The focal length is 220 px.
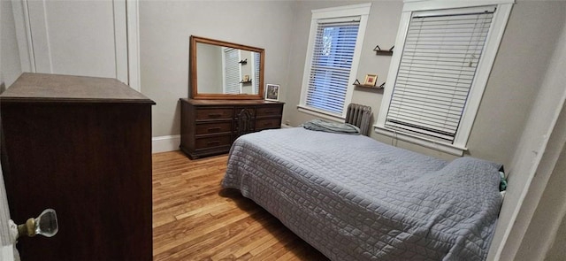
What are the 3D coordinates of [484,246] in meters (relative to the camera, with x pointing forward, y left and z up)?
(0.94, -0.85, -0.49)

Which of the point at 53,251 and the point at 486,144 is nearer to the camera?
the point at 53,251

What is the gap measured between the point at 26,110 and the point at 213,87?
248 centimetres

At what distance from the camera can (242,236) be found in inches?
63.9

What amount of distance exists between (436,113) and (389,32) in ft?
3.70

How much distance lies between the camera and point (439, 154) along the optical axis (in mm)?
2469

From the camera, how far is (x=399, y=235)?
1.09 metres

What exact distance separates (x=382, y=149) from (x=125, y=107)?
2.13 meters

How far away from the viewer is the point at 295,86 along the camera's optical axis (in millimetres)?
3939

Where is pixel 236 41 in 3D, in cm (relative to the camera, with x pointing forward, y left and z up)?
(321, 67, 129)

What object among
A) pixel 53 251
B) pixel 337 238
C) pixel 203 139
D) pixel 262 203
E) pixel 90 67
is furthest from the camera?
pixel 203 139

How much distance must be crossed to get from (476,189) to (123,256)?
5.86ft

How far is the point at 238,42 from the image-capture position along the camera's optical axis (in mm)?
3240

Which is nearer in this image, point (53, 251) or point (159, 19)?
point (53, 251)

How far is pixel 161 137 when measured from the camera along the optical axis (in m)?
2.88

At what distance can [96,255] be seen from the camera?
34.1 inches

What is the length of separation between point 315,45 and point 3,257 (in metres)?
3.72

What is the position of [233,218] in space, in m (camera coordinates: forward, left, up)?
(1.80, 0.40, -0.72)

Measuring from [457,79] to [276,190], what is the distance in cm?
220

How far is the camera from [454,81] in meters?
2.33

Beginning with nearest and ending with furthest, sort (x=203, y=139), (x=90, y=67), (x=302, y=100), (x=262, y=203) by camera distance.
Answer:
1. (x=262, y=203)
2. (x=90, y=67)
3. (x=203, y=139)
4. (x=302, y=100)

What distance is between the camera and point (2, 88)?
0.76 meters

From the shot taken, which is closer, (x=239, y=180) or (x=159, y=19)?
(x=239, y=180)
